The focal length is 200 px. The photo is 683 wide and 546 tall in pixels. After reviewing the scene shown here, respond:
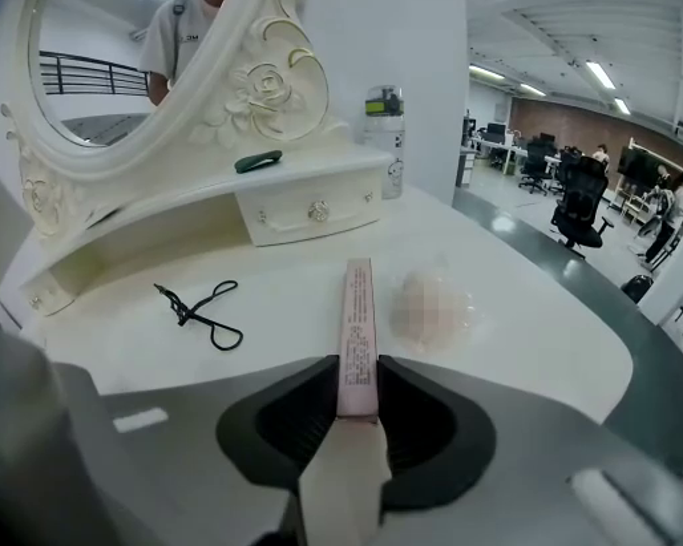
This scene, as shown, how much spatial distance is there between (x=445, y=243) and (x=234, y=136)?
32.5cm

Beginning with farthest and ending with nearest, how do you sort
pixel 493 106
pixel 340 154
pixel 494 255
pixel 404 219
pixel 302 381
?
pixel 493 106 > pixel 404 219 > pixel 340 154 > pixel 494 255 > pixel 302 381

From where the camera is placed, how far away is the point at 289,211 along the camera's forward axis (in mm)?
215

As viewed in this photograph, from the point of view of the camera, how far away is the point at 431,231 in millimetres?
232

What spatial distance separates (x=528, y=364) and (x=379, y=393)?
0.106 metres

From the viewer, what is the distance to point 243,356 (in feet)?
0.446

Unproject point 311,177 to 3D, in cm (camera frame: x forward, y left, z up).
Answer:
(19.1, 3.2, 9.7)

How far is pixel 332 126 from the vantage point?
0.262m

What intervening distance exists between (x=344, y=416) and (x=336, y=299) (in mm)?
91

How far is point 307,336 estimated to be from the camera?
14.5cm

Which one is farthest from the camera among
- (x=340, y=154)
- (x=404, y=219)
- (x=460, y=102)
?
(x=460, y=102)

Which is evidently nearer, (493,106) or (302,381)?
(302,381)

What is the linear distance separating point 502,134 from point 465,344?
16.705 feet

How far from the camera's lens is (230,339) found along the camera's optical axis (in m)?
0.148

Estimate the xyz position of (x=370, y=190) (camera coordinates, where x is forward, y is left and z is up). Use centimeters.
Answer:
(22.9, -3.4, 10.0)

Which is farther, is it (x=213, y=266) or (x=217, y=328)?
(x=213, y=266)

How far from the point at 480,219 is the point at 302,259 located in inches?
97.37

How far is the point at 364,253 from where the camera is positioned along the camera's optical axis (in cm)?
21.3

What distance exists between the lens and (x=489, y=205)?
224.5 centimetres

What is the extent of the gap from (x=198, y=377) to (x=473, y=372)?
188 millimetres

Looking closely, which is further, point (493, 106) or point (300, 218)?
point (493, 106)

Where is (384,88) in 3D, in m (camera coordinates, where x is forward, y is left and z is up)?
(0.223, -0.058, 0.272)

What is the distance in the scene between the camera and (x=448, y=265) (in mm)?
183
